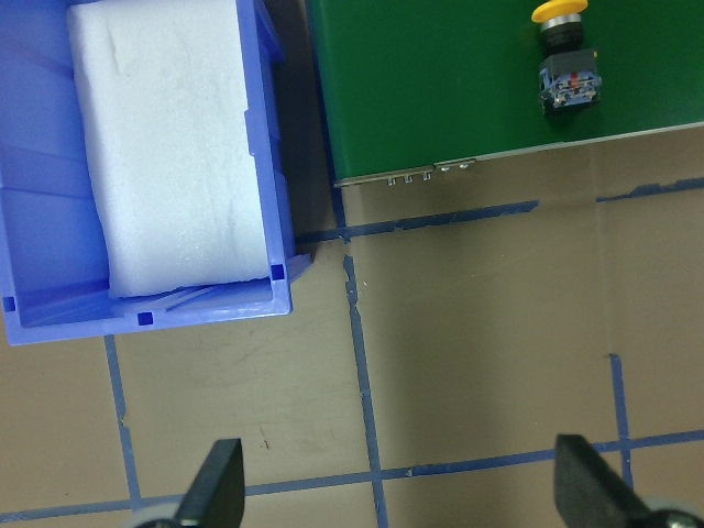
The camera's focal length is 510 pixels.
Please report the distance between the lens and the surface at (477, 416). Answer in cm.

Its depth is about 49.1 centimeters.

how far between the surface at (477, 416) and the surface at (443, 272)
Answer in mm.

It comes to 143 millimeters.

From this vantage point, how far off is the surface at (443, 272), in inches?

19.0 inches from the camera.

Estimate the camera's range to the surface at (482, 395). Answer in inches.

Its depth is about 19.3 inches.

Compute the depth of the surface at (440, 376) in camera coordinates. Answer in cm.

It's 49.0 centimeters away.

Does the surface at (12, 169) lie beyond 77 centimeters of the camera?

No.

